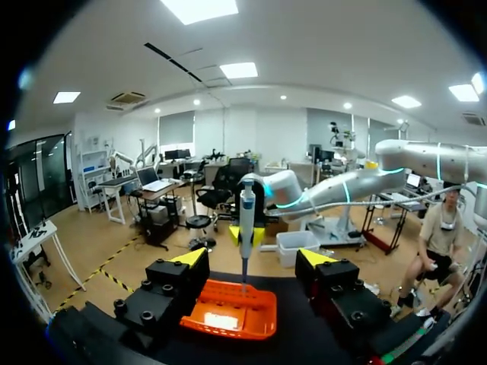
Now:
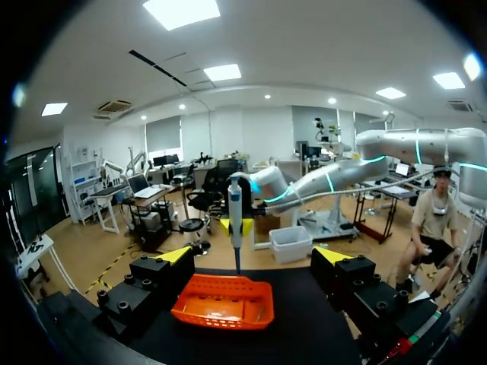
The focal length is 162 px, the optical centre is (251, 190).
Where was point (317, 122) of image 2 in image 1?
[332, 127]
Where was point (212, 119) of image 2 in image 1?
[226, 116]
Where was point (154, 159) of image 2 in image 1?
[166, 152]
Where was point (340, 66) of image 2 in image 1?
[357, 71]
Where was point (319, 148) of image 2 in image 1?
[332, 153]
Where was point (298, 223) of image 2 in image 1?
[306, 228]
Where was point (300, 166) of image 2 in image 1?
[312, 170]
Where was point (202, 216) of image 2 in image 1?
[210, 213]
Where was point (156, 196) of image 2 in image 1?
[165, 190]
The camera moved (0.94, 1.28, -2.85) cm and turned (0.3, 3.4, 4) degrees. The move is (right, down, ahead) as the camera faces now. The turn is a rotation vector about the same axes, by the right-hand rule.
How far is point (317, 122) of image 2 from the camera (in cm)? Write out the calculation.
Match in image 1: (332, 127)
Lens distortion: too large to triangulate
Depth by eye ≈ 182.6 cm
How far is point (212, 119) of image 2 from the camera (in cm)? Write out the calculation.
Match in image 1: (226, 116)
Lens distortion: too large to triangulate
Depth by eye ≈ 481.8 cm
